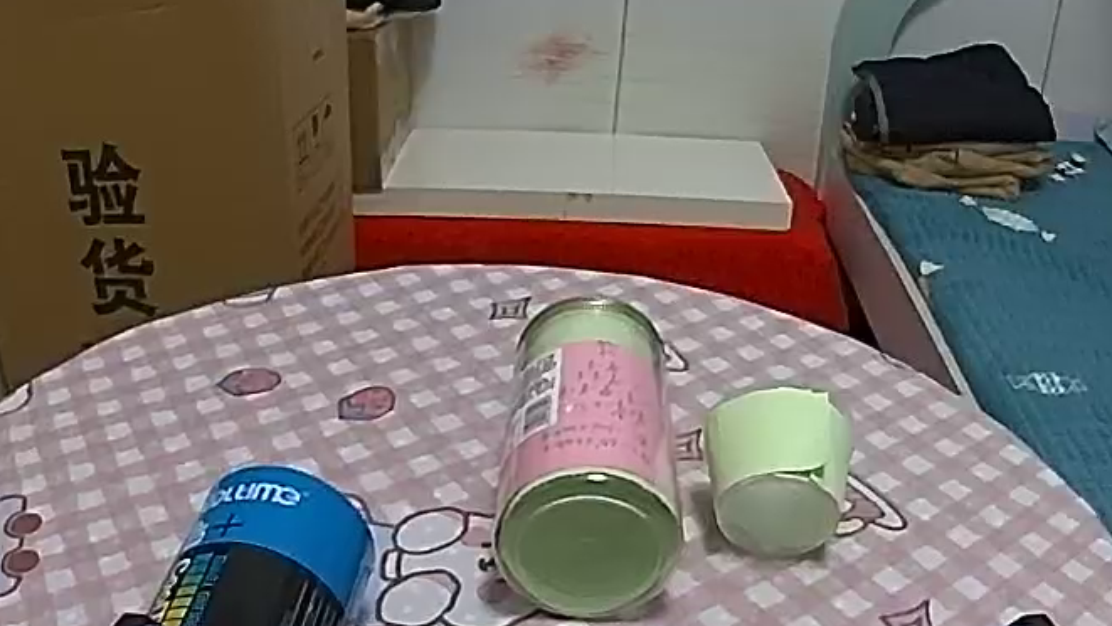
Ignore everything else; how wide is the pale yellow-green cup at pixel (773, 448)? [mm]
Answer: 54 millimeters
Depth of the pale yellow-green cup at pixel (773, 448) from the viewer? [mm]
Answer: 390 millimeters
